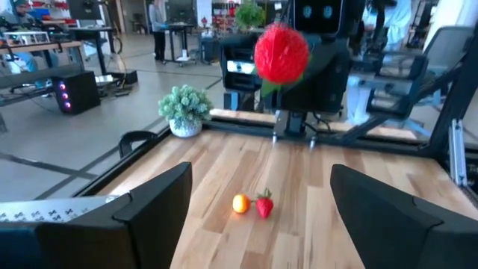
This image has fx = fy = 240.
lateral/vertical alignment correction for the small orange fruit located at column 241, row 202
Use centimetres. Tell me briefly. About 0.9 cm left and 20.7 cm down.
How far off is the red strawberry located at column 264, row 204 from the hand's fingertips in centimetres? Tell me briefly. Close to 33.9 cm.
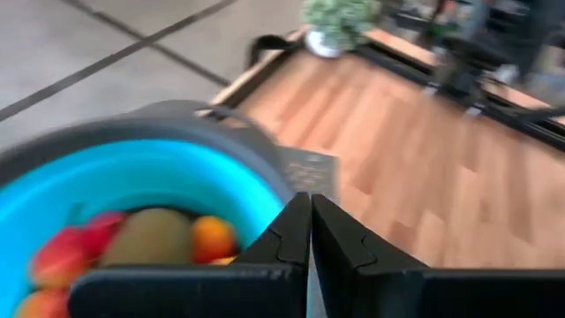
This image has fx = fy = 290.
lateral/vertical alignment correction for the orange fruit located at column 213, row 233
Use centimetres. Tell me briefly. About 6.0 cm left and 5.9 cm down.
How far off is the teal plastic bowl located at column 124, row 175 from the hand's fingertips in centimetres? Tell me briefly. Close to 14.9 cm.
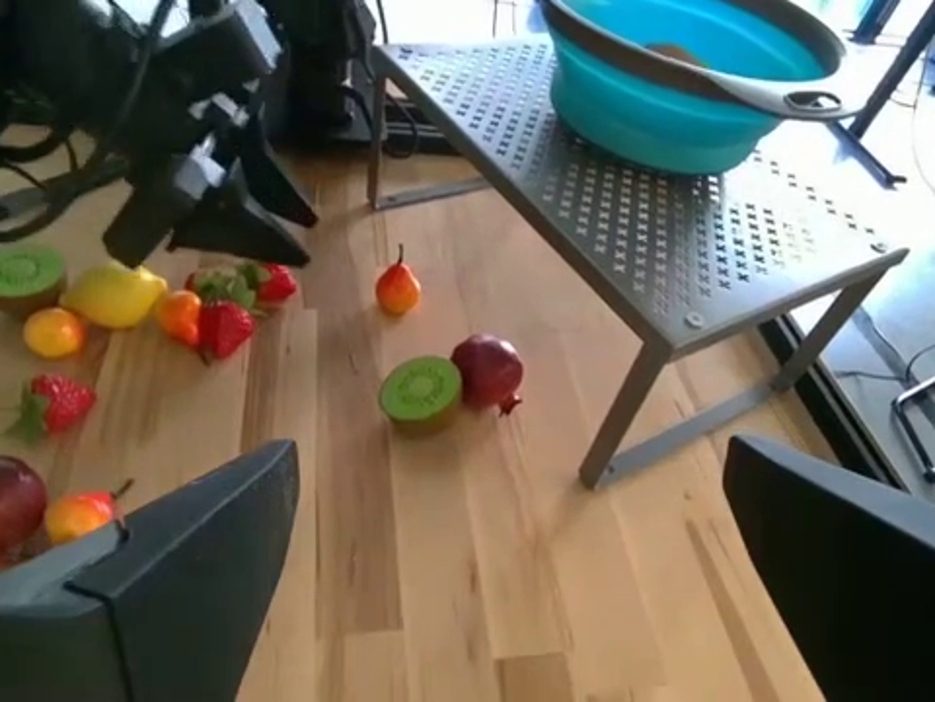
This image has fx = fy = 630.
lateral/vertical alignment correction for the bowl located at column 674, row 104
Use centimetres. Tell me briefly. About 10.1 cm right and 6.0 cm up.
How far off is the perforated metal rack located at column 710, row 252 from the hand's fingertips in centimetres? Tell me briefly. Close to 27.9 cm.
